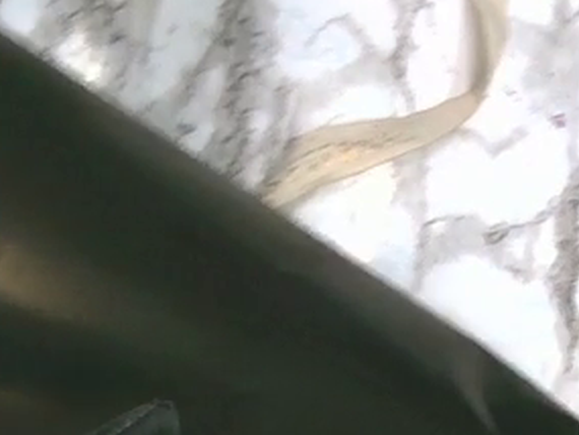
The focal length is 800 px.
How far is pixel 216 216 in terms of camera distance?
10.26 inches

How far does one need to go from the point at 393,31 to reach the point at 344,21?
24 mm

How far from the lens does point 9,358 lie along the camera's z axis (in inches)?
8.76

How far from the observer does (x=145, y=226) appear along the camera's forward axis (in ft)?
0.80

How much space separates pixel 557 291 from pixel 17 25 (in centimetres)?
26.4

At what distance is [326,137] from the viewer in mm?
362

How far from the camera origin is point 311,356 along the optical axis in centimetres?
26.4

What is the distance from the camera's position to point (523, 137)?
38.8 centimetres

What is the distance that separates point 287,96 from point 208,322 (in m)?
0.14

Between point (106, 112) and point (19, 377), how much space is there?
0.270 ft

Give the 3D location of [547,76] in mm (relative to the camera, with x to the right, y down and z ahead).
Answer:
(129, -71, 395)

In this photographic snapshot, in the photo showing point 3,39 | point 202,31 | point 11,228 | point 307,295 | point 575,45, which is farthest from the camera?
point 575,45

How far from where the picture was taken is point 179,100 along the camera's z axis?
0.35 m

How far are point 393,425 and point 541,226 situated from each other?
0.16 m

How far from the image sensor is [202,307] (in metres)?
0.25

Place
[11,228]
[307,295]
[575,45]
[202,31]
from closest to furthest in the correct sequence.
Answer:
[11,228], [307,295], [202,31], [575,45]

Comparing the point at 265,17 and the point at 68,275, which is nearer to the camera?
the point at 68,275

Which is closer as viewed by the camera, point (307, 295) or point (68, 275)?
point (68, 275)

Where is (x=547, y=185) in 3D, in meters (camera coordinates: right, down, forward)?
(0.129, -0.017, 0.390)

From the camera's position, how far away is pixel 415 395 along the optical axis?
11.08 inches

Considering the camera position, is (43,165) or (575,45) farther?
(575,45)

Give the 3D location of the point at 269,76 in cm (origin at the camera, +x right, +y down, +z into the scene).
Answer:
(-0.7, -5.9, 35.7)
